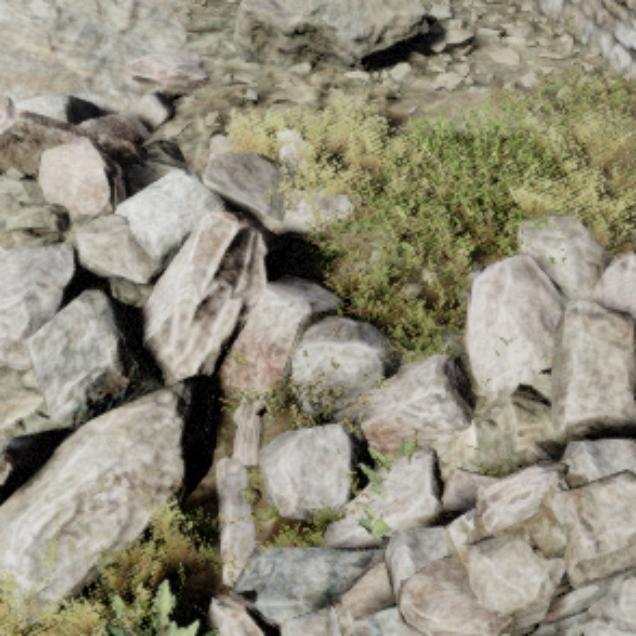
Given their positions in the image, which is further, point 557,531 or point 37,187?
point 37,187

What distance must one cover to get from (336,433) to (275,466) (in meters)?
0.22

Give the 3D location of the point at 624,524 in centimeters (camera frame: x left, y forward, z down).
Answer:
(-71, 158, 47)

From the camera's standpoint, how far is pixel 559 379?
7.70ft

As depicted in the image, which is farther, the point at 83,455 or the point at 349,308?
the point at 349,308

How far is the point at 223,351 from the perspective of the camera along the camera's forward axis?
9.51 ft

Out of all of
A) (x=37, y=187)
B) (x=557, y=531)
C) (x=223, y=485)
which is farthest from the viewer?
(x=37, y=187)

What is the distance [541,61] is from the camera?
4.53m

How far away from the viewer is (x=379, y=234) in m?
3.42

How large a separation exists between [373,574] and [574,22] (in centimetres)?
448

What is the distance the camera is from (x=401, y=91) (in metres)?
4.30

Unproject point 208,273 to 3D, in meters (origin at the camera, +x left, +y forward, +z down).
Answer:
(0.40, 2.82, -0.19)

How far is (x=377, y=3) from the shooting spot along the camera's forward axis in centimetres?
426

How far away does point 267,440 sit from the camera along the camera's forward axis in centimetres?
276

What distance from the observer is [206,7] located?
5.45 m

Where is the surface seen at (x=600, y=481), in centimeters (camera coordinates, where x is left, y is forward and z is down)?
(-69, 166, 39)

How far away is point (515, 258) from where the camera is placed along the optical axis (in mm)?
2846

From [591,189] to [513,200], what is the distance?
40cm

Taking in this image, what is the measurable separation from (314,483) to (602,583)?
0.96m

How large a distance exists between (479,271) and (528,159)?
33.6 inches

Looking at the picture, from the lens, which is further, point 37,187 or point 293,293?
point 37,187

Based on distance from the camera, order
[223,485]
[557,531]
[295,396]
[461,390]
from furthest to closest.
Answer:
[295,396]
[223,485]
[461,390]
[557,531]

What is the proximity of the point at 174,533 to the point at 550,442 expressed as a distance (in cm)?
127
